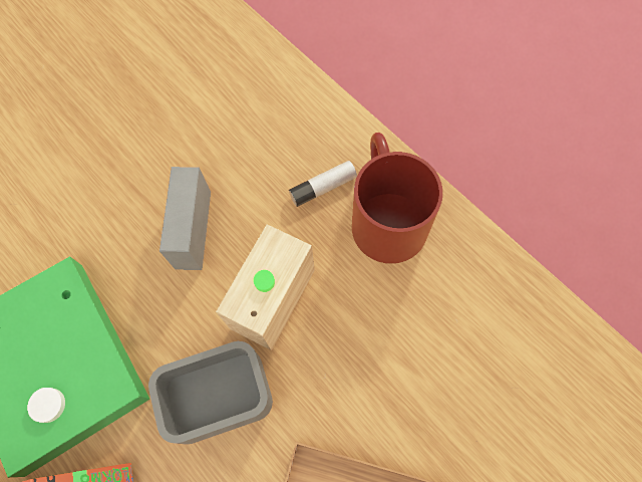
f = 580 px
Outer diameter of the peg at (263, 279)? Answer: 1.6 cm
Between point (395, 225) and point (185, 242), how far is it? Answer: 19.3 cm
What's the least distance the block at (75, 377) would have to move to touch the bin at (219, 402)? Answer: 1.1 cm
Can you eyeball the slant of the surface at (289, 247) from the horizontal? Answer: 0°
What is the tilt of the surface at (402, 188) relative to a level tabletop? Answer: 90°
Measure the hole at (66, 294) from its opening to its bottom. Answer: 0.8 cm
